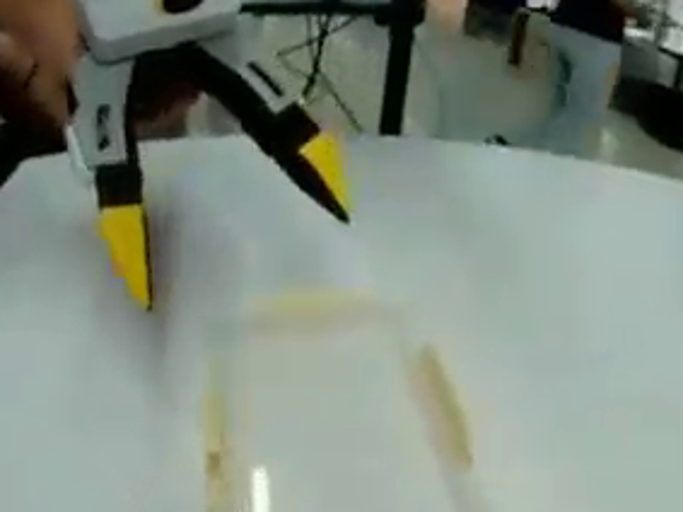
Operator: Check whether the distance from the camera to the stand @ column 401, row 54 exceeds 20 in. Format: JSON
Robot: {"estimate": true}
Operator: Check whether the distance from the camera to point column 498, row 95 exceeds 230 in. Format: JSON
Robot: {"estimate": false}
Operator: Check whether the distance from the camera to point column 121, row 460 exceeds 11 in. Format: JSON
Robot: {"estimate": false}
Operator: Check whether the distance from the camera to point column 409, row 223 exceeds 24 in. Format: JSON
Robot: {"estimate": false}
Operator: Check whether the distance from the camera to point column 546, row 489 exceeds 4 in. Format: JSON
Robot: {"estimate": true}
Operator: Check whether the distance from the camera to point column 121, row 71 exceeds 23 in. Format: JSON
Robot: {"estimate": false}
